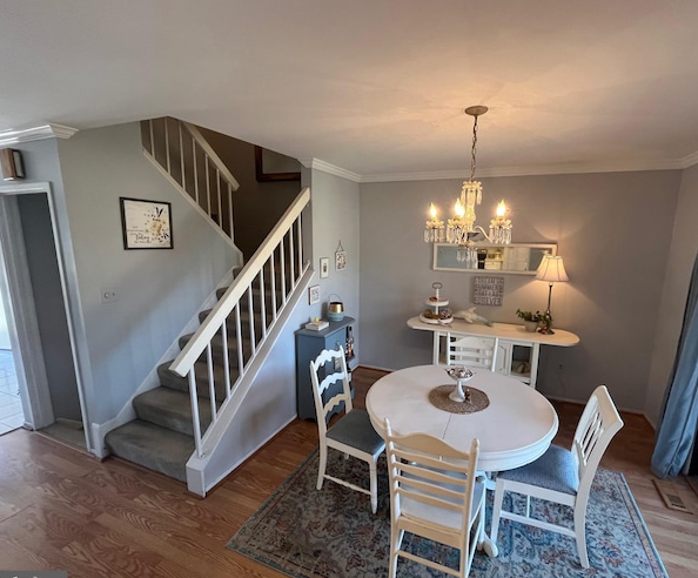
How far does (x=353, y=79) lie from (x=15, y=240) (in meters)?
3.02

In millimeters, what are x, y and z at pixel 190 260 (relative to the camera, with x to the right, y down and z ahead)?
(-1536, -278, 3358)

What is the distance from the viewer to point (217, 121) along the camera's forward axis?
6.97 ft

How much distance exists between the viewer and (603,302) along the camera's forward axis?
3.46 meters

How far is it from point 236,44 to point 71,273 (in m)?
2.11

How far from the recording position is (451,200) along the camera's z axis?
12.7 ft

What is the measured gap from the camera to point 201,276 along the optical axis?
11.4 ft

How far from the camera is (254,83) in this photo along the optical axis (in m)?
1.59

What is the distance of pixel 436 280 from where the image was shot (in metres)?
4.08

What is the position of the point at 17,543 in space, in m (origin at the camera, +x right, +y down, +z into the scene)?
(-1.88, 1.44, 1.92)

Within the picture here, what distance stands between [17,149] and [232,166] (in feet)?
8.17

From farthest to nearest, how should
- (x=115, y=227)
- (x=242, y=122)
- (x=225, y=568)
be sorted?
(x=115, y=227), (x=242, y=122), (x=225, y=568)

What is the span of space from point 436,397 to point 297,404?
162cm

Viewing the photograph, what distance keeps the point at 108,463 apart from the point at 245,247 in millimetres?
2826

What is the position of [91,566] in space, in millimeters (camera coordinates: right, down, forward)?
(-1359, 1463, 1795)

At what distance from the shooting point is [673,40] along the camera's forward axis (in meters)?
1.23

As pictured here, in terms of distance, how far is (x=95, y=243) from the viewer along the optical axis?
253cm

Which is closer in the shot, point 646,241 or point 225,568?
point 225,568

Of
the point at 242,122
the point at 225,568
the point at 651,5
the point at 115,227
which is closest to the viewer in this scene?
the point at 651,5

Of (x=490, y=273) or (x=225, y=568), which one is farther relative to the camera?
(x=490, y=273)

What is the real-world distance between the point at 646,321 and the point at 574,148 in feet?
5.99

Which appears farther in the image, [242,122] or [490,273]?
[490,273]

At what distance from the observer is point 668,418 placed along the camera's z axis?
8.38ft
